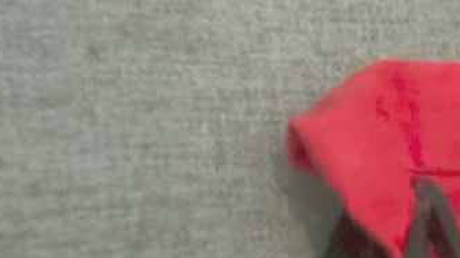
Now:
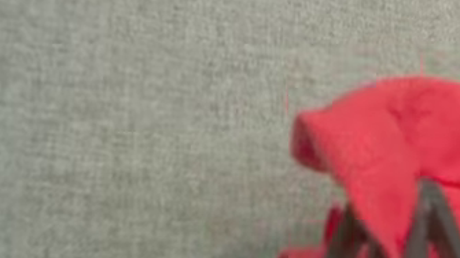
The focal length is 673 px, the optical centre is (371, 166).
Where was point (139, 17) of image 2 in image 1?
out of view
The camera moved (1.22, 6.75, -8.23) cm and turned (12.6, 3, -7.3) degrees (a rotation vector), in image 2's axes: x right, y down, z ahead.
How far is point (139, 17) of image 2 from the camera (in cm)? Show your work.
In image 1: out of view, so can't triangulate
Depth ≈ 14.8 cm
